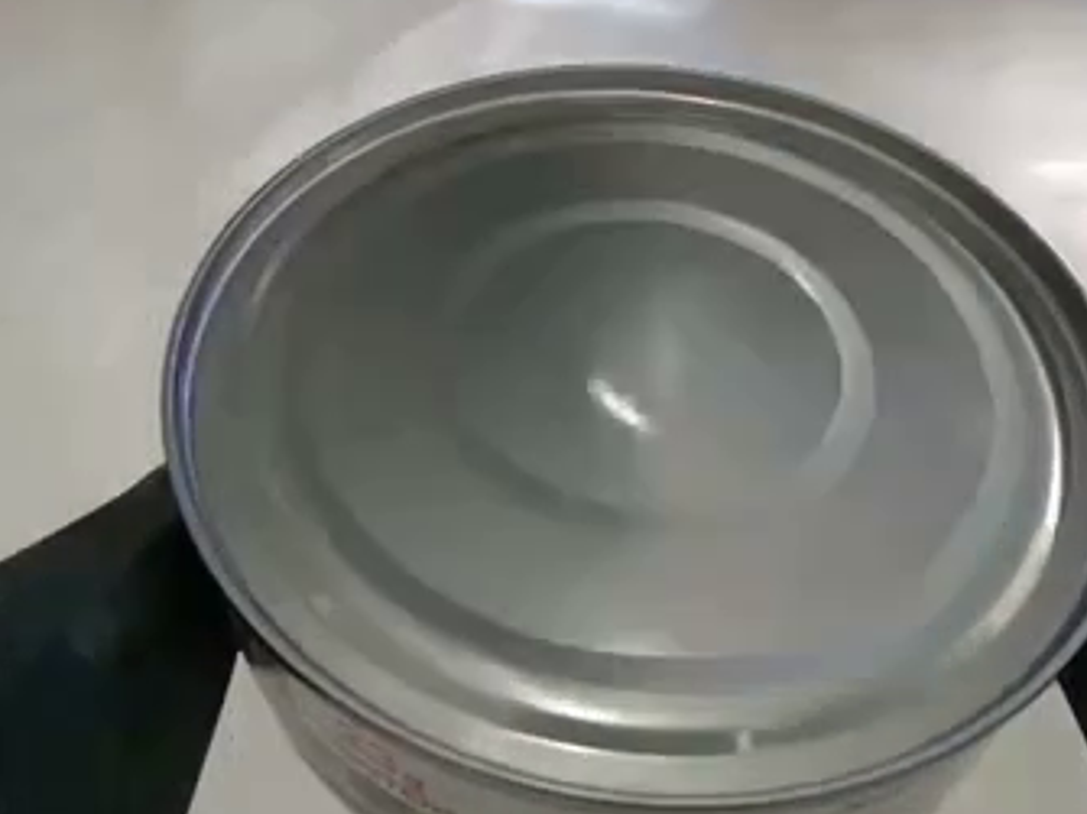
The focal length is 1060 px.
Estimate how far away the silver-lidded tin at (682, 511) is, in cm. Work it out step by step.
Physical size ≈ 8.1 cm
Opposite edges: (294, 162), (966, 768)
Apparent size = √((966 - 294)² + (768 - 162)²) = 905 px
Distance from the camera = focal length · physical size / apparent size = 1060 · 8.1 / 905 = 9.5 cm
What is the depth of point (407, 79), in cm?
40.3
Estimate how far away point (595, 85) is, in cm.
11.6
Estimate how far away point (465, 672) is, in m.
0.08
